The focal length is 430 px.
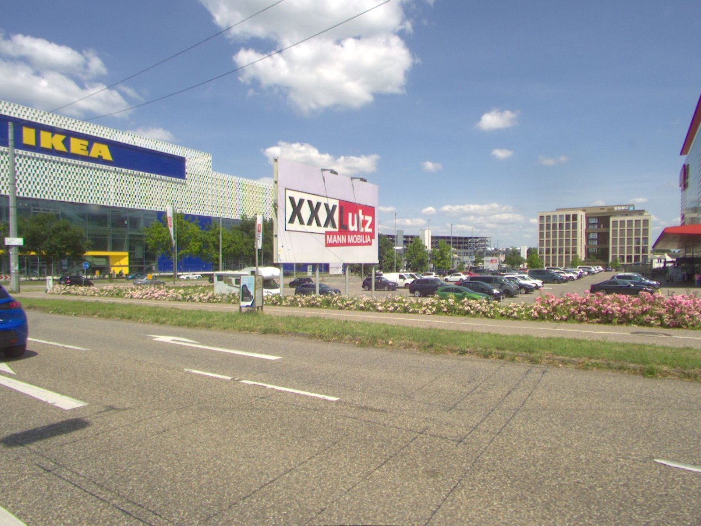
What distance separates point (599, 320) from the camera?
1112cm

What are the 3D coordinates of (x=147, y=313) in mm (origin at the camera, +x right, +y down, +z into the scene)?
(-6586, 1565, 14060)

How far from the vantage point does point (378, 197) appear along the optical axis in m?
24.5

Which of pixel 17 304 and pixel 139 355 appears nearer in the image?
pixel 17 304

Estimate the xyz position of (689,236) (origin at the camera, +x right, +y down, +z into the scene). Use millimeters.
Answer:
(37459, -2856, 46824)

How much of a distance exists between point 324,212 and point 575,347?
14.3 meters

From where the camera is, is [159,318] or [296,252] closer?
[159,318]

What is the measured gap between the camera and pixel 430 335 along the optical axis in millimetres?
8869

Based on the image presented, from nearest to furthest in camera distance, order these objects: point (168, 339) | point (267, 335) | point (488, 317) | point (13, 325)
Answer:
point (13, 325) < point (168, 339) < point (267, 335) < point (488, 317)

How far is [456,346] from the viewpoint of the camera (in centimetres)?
811

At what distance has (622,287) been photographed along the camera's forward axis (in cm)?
3658

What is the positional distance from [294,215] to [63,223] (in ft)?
247

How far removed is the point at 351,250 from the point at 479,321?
36.0 feet

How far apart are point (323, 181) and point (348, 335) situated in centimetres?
1210

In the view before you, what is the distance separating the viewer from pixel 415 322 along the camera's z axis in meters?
11.5

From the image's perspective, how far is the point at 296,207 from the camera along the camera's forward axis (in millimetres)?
18773

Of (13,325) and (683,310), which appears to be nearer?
(13,325)

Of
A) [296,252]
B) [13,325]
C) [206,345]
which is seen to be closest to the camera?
[13,325]

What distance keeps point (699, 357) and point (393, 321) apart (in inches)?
256

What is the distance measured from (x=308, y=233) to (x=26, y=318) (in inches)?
507

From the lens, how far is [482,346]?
26.0ft

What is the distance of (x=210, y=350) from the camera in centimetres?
839

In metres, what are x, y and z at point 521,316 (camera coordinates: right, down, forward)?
(4.86, 1.47, 12.10)
